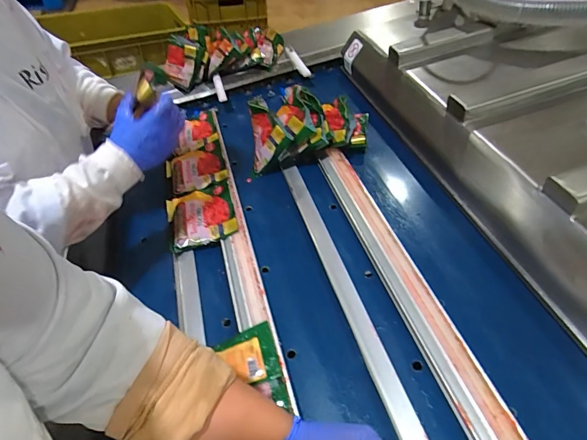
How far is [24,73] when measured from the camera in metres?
0.576

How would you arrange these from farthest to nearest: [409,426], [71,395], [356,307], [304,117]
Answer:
[304,117] > [356,307] > [409,426] > [71,395]

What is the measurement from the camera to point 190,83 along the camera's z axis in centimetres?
104.3

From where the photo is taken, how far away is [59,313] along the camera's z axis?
0.302 metres

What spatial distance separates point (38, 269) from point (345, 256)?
464 mm

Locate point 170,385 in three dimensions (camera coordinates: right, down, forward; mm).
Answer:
(-111, 150, 343)

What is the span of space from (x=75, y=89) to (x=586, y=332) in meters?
0.926

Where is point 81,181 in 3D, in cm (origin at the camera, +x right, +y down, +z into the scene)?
(-29.5, -5.4, 53.1)

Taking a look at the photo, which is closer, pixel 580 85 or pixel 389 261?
pixel 389 261

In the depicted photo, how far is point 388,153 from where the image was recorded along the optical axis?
825mm

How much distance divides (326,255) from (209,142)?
418 mm

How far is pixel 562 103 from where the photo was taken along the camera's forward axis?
68.9 centimetres

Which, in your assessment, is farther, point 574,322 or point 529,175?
point 529,175

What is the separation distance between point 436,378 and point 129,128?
1.845ft

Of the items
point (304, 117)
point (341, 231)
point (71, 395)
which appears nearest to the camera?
point (71, 395)

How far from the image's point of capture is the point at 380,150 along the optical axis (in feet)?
2.739

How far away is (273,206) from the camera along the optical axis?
0.745 meters

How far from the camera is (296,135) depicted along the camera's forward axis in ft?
2.488

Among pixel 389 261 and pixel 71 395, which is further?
pixel 389 261

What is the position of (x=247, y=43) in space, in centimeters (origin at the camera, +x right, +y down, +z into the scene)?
(-13.1, -50.5, 107.6)

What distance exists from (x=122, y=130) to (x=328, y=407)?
49.5 centimetres

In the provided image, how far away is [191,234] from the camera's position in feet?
2.265

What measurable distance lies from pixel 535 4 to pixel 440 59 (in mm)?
208
